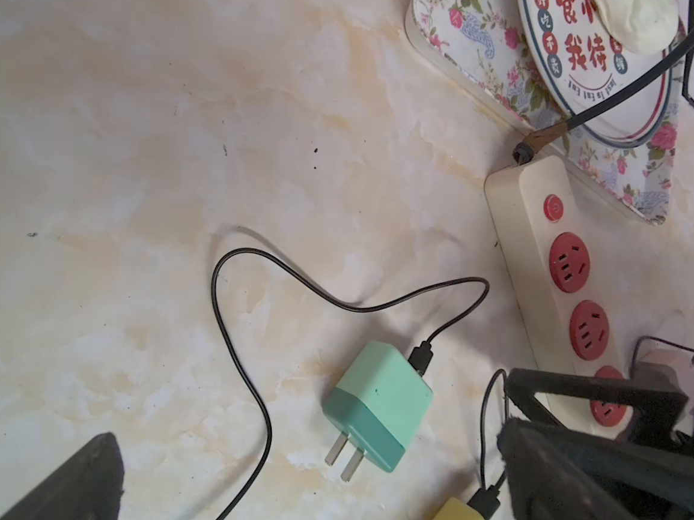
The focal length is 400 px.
Prompt: is the green charger plug at pixel x=376, y=405 on the gripper's right side
Return JSON.
Response: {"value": true}

Prompt: is the cream power strip at pixel x=532, y=236 on the gripper's right side
Return JSON.
Response: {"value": true}

Prompt: What's the distance to the cream power strip at pixel x=532, y=236 from the camera position, in inches? Return JSON.
Response: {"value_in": 10.1}

